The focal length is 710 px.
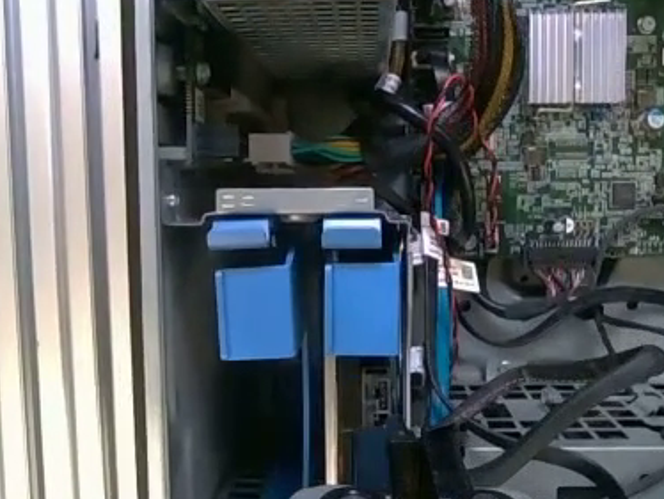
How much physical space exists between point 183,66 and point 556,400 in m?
0.211

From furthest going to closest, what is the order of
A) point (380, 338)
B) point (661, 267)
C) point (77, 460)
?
point (77, 460) → point (661, 267) → point (380, 338)

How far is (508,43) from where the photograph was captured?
0.839 ft

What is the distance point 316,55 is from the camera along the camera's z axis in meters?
0.264

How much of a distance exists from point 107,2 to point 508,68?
21.0cm

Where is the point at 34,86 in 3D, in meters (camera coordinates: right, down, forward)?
(-0.150, -0.083, 0.356)

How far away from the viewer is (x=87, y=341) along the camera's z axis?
14.35 inches

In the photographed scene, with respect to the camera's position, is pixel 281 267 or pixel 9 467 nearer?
pixel 281 267

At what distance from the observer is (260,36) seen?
230 millimetres

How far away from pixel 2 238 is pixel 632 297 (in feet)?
1.028

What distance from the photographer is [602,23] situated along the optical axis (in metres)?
0.310

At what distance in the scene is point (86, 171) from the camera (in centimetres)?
35.9

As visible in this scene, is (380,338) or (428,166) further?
(428,166)

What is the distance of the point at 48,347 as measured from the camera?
1.196 ft

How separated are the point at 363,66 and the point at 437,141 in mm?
55

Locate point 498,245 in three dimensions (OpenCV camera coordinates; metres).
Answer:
(0.078, -0.002, 0.327)

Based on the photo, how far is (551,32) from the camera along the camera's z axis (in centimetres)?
31.3
